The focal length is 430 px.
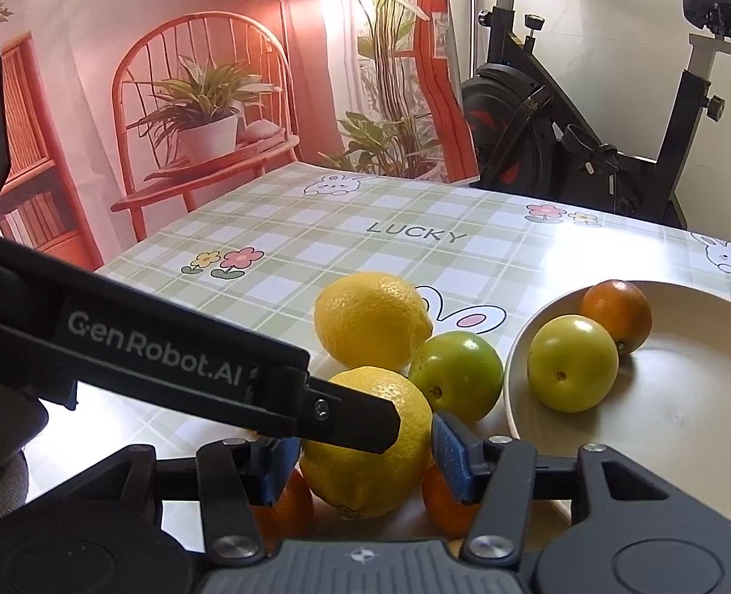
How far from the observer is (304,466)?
0.426ft

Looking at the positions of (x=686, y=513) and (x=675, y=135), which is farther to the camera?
(x=675, y=135)

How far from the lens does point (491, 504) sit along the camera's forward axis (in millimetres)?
67

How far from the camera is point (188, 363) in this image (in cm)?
7.9

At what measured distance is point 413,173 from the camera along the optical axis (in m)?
1.120

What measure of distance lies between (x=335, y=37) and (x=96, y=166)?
60.5cm

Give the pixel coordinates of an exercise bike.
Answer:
(568, 123)

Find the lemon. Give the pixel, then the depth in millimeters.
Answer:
(369,477), 126 millimeters

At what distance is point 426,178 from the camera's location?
1.139 m

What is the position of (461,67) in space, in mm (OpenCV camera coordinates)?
(300, -722, 1213)

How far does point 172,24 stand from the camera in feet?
2.232

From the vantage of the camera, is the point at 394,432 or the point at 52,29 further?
the point at 52,29

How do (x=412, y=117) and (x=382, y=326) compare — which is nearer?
(x=382, y=326)

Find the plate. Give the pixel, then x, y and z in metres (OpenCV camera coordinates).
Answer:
[715,407], at (0.187, 0.056, 0.170)

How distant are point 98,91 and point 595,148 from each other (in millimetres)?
963

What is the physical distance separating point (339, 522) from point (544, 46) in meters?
1.448

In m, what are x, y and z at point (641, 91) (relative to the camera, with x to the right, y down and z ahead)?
(0.791, -0.600, 0.968)

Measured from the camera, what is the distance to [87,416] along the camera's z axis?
0.770 feet

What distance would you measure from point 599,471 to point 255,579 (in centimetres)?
6.7

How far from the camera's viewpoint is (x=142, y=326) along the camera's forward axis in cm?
7.2
